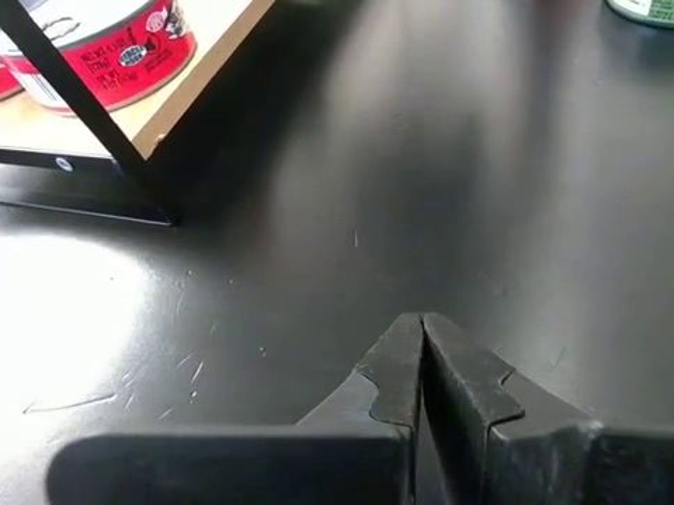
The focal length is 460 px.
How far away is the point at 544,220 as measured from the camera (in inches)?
6.94

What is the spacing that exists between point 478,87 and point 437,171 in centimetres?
6.5

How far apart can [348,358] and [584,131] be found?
0.489ft

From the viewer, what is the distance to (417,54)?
269 mm

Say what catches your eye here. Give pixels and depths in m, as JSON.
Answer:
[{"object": "mat", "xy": [420, 330], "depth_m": 0.093}]

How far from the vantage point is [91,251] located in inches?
9.18

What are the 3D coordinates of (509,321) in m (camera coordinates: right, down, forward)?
(0.061, 0.024, 0.155)

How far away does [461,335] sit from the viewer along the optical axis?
0.292 feet

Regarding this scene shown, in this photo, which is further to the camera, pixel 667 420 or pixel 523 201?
pixel 523 201

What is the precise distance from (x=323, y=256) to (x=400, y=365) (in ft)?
0.397

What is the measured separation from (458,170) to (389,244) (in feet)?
0.165

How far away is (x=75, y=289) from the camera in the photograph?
219mm

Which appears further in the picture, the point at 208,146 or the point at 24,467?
the point at 208,146

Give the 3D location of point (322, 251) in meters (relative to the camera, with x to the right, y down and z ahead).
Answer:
(-0.006, 0.000, 0.196)

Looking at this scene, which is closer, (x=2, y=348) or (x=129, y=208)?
(x=2, y=348)

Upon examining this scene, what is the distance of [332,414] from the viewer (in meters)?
0.061

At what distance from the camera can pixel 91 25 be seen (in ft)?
0.663

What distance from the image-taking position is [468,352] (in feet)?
0.263
